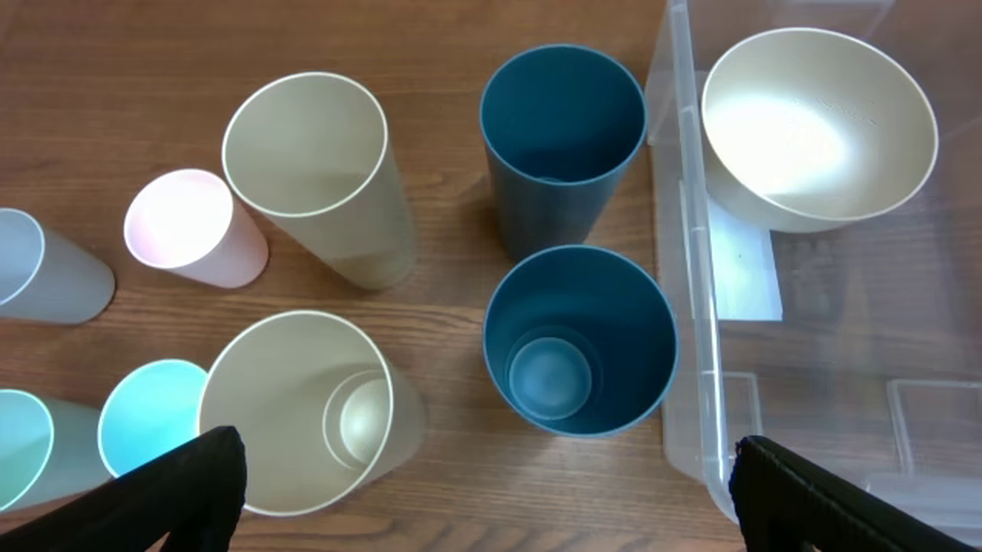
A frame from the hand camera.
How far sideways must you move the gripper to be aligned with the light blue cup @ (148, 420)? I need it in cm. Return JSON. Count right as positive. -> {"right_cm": -23.6}
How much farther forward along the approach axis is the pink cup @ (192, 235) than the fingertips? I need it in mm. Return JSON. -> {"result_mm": 271}
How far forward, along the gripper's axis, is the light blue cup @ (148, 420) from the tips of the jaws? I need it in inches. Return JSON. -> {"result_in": 7.4}
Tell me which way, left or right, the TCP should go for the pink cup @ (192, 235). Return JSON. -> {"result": "left"}
